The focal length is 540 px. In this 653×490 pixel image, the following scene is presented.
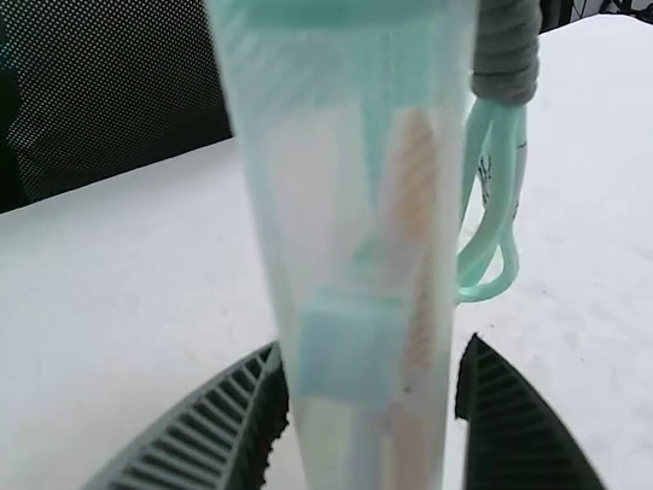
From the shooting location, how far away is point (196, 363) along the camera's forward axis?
0.281 meters

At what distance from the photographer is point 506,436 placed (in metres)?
0.093

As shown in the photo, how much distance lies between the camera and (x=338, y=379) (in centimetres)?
10.5

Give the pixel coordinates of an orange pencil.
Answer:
(415, 197)

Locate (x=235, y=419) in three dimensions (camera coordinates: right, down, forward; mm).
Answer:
(-17, 32, 100)

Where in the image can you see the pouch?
(343, 197)

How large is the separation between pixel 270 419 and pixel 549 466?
5.4 centimetres

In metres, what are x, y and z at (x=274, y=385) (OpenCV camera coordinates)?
(-0.011, 0.030, 0.117)

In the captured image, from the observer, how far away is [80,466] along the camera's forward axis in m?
0.247

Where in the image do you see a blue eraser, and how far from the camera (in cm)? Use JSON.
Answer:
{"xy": [343, 360], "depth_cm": 10.3}

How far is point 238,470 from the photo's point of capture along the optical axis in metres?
0.091

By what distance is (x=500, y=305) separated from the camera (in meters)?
0.281

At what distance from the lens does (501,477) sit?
0.084 m

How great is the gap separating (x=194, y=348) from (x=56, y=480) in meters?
0.085

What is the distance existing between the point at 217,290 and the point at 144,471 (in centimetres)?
23.8

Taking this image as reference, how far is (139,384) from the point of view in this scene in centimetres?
27.9
